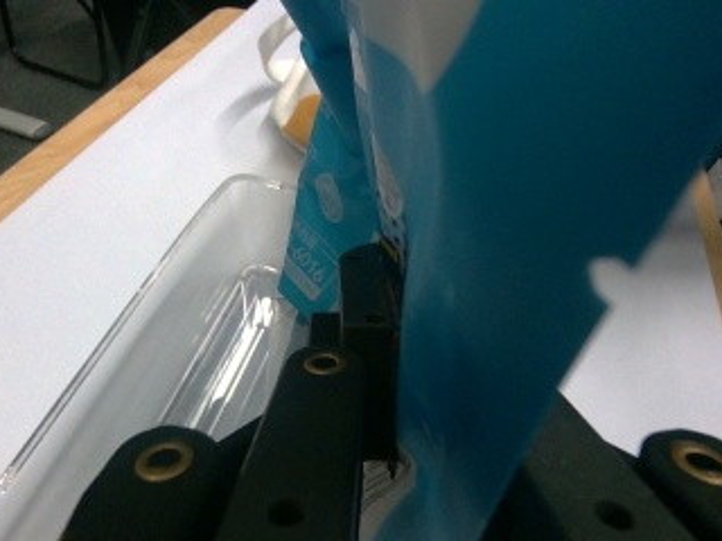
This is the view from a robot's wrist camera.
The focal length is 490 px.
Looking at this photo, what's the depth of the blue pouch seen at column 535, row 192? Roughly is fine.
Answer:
Around 0.04 m.
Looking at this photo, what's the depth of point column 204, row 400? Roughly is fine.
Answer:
Around 0.27 m.
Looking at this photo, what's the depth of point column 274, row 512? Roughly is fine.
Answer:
Around 0.05 m.
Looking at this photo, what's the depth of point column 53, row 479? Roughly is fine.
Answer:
Around 0.23 m.
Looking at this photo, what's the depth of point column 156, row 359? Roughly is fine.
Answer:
Around 0.28 m.
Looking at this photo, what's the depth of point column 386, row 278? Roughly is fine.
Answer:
Around 0.10 m.
